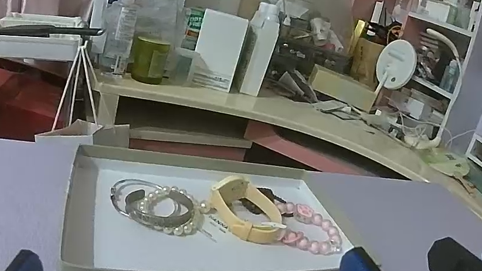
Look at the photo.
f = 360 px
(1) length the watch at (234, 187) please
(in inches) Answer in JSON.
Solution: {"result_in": 3.3}
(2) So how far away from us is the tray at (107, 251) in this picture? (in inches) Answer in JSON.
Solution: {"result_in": 11.6}
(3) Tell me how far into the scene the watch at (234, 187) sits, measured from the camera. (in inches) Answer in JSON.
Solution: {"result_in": 15.0}
